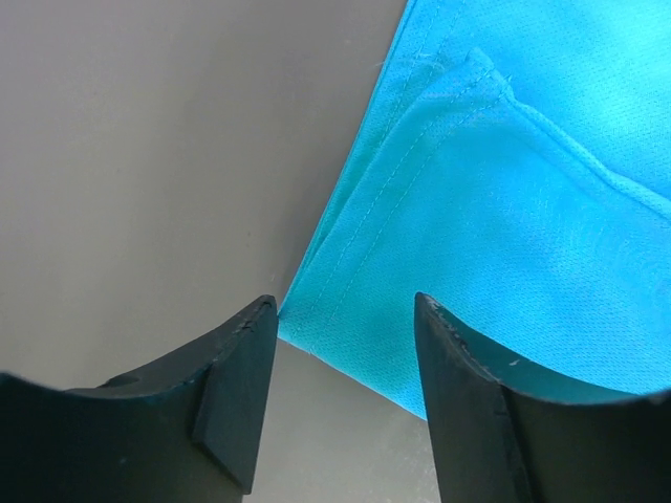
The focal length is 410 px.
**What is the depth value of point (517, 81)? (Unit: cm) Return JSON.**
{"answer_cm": 15.3}

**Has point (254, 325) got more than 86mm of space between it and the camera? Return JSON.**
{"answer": true}

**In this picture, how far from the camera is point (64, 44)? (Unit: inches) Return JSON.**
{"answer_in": 7.1}

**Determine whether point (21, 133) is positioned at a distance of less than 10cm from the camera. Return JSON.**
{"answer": false}

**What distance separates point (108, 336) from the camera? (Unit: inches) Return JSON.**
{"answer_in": 7.3}

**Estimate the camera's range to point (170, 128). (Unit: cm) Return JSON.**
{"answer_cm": 17.6}

